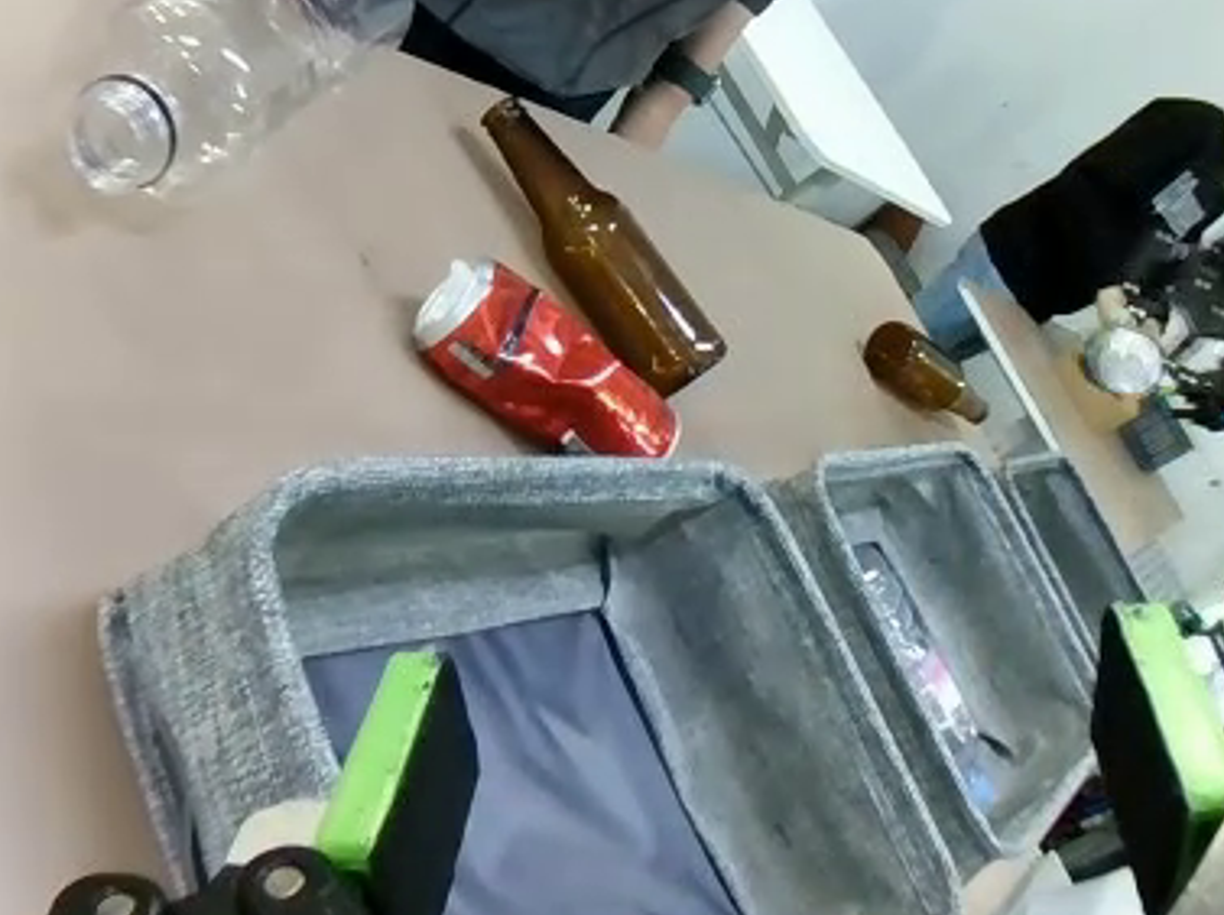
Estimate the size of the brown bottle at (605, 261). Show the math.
Physical size: about 19.3 cm
Opposite edges: (494, 109), (692, 379)
Apparent size = sqrt((692 - 494)^2 + (379 - 109)^2) = 335 px
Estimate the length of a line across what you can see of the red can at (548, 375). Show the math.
Physical size: about 5.8 cm
Opposite edges: (510, 427), (586, 326)
Apparent size = sqrt((586 - 510)^2 + (427 - 326)^2) = 126 px
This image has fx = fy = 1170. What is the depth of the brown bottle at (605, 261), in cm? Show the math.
Depth = focal length * physical size / apparent size = 1170 * 19.3 / 335 = 67.4 cm
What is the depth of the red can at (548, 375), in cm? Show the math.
Depth = focal length * physical size / apparent size = 1170 * 5.8 / 126 = 53.9 cm
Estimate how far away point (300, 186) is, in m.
0.51
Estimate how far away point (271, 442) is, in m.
0.41
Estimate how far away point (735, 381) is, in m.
0.77
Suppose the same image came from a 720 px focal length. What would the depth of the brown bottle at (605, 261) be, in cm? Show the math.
Depth = focal length * physical size / apparent size = 720 * 19.3 / 335 = 41.5 cm
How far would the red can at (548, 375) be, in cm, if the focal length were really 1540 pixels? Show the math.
Depth = focal length * physical size / apparent size = 1540 * 5.8 / 126 = 70.9 cm
